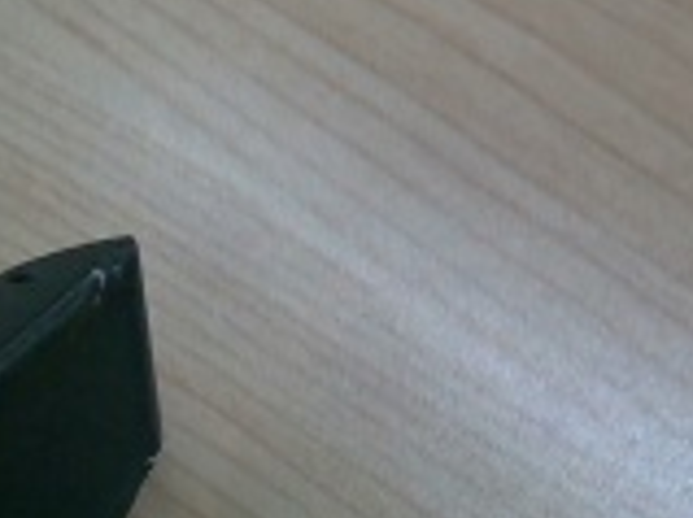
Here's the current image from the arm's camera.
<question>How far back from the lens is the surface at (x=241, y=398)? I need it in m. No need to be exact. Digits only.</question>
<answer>0.12</answer>
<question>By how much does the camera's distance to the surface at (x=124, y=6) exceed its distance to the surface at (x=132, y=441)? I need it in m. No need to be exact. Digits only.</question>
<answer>0.06</answer>
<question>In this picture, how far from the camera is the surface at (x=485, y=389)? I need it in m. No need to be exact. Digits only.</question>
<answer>0.11</answer>
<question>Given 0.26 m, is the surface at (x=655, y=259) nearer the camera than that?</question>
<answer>Yes</answer>
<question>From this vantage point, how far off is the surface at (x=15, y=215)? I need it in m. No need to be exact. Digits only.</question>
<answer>0.13</answer>
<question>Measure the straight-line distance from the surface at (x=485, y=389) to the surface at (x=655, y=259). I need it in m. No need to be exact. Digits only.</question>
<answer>0.03</answer>
